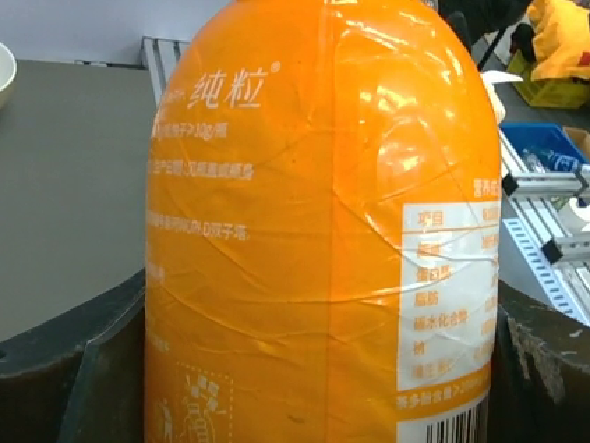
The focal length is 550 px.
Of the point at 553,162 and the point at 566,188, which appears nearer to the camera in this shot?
the point at 566,188

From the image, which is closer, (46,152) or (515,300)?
(515,300)

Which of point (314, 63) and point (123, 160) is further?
point (123, 160)

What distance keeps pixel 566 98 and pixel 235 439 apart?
3035 mm

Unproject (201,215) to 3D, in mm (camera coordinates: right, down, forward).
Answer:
(-13, -1, 77)

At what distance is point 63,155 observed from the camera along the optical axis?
600mm

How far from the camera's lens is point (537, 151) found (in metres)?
1.651

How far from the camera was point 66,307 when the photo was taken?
1.642ft

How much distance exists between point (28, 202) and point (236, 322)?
0.542m

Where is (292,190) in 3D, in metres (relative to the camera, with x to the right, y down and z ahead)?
(0.000, -0.004, 0.072)

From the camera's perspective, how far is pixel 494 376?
9.3 cm

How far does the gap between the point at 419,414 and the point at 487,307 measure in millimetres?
20

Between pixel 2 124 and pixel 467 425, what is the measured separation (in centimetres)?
63.4

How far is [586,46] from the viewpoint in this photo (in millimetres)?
2394

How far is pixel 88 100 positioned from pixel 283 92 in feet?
2.141

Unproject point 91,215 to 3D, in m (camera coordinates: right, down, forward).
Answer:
(-0.210, -0.007, 0.567)

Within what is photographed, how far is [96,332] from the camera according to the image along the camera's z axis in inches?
3.52

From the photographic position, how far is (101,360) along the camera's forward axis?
8.6 cm

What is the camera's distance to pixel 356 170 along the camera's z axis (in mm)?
71

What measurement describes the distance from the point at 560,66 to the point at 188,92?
9.006 ft

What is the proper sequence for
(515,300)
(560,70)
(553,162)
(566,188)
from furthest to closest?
(560,70) → (553,162) → (566,188) → (515,300)

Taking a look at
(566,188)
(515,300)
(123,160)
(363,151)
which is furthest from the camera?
(566,188)

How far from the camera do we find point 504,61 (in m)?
2.768
